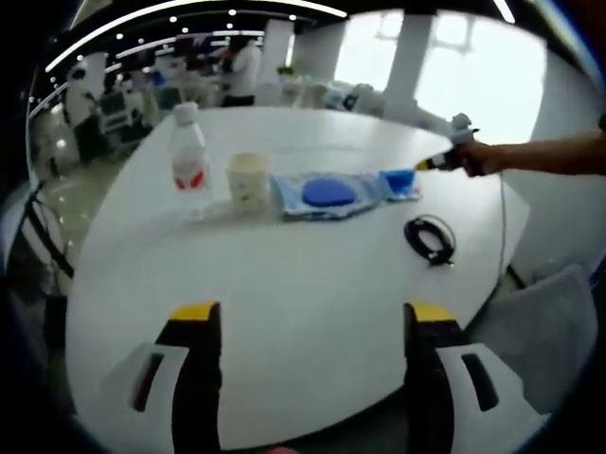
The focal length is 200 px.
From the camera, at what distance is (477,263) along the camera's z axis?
1.022 feet

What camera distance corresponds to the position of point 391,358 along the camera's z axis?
17.4cm

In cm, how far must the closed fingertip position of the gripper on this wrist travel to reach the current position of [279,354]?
9.6

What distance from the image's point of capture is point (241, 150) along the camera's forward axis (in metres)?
0.478

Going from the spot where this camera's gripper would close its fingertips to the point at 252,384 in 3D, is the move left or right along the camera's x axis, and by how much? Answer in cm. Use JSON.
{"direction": "left", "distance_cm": 5.3}

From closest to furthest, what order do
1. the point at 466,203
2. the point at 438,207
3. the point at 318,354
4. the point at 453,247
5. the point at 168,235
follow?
the point at 318,354
the point at 168,235
the point at 453,247
the point at 438,207
the point at 466,203

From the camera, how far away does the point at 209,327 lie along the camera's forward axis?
79mm

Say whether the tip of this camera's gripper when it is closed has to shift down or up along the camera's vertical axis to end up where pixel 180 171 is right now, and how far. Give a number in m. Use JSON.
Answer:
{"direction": "up", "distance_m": 0.115}

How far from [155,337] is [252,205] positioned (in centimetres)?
22.9

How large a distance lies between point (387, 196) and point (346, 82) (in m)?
4.257

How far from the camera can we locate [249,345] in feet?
0.551

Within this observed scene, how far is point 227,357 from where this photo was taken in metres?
0.153

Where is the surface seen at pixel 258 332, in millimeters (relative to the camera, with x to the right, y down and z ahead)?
(-55, 114, 181)

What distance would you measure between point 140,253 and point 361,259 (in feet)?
1.066

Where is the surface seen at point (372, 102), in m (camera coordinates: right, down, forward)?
(0.735, -1.436, 2.028)

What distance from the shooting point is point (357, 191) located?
0.396m

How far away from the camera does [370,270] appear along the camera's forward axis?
0.267m

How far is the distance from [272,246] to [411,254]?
0.733 feet

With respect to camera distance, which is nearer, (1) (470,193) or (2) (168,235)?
(2) (168,235)

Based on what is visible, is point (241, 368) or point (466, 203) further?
point (466, 203)

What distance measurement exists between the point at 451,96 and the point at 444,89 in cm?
14.6

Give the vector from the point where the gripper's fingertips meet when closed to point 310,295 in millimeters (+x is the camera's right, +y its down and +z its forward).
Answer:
(1, 35, 101)

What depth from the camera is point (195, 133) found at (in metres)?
0.197

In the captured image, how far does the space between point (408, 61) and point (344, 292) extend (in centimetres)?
333.6

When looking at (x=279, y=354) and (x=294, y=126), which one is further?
(x=294, y=126)

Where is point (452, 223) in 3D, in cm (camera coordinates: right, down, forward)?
(34.1, 0.3, 40.2)

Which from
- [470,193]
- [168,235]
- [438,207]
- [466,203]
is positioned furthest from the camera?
[470,193]
